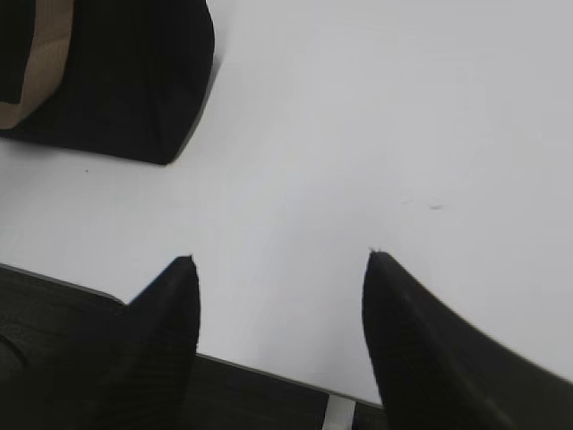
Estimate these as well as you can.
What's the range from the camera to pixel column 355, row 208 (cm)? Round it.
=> 41 centimetres
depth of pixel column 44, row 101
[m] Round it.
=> 0.39 metres
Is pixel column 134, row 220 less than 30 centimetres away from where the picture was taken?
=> nope
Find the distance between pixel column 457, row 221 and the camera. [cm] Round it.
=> 41 centimetres
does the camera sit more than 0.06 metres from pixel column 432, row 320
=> yep
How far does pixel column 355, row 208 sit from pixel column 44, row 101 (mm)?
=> 293 millimetres
